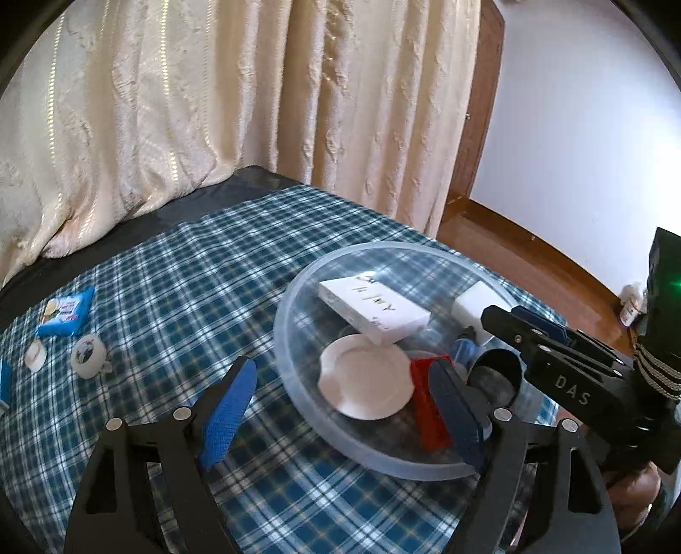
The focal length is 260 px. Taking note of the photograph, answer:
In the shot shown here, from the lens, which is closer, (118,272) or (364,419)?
(364,419)

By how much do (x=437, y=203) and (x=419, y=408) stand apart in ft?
4.352

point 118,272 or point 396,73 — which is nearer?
point 118,272

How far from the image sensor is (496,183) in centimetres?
199.7

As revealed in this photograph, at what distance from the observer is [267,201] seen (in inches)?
15.82

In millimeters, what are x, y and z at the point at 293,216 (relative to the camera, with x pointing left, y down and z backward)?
(69, -105, -367)

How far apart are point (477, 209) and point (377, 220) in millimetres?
2363

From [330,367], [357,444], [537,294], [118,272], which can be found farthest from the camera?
[537,294]

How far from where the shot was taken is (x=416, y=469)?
111mm

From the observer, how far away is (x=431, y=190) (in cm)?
117.4

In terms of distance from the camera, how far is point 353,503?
0.122 m

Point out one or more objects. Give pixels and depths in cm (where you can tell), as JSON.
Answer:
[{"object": "white lid", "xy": [362, 375], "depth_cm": 16.8}, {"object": "plaid cloth", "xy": [170, 298], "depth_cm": 22.5}, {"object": "clear plastic bowl", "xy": [297, 272]}, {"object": "white box", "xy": [375, 308], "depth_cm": 20.0}]

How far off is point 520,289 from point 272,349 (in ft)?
1.010

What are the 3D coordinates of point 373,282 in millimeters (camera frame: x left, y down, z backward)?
(-30, -6, -244)

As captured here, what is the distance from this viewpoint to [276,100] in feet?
1.466

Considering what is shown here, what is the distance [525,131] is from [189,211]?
252.1 centimetres

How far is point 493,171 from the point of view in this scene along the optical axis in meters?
1.956

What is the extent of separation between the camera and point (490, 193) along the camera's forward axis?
2.081 m
